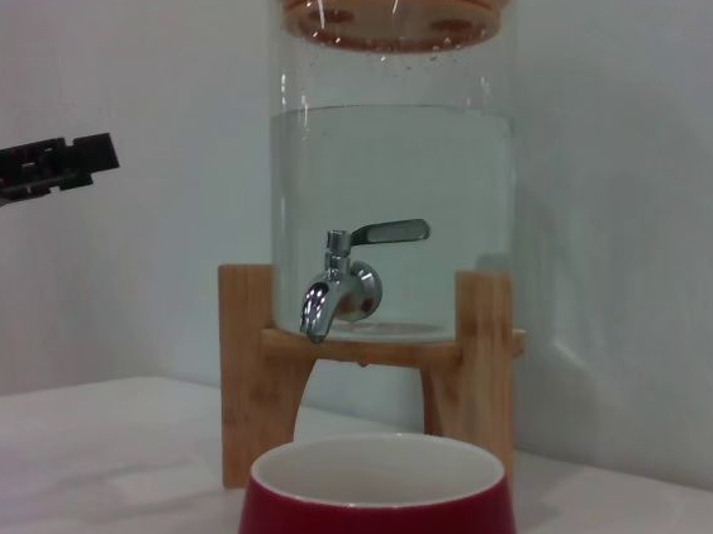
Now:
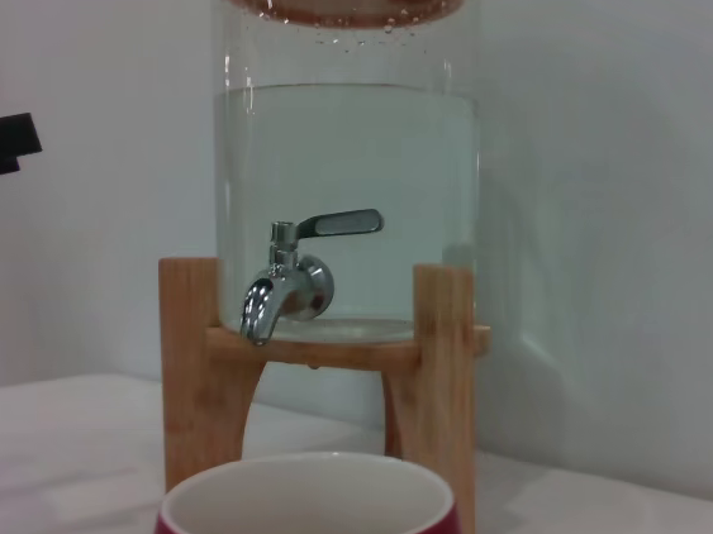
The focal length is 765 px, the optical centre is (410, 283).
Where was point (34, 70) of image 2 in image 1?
[89, 89]
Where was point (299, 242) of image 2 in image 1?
[351, 249]
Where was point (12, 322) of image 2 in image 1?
[64, 328]
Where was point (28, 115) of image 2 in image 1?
[107, 135]
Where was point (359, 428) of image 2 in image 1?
[396, 428]
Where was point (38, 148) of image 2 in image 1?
[116, 165]
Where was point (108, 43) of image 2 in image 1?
[160, 64]
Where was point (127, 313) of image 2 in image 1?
[176, 319]
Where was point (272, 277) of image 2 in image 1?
[328, 281]
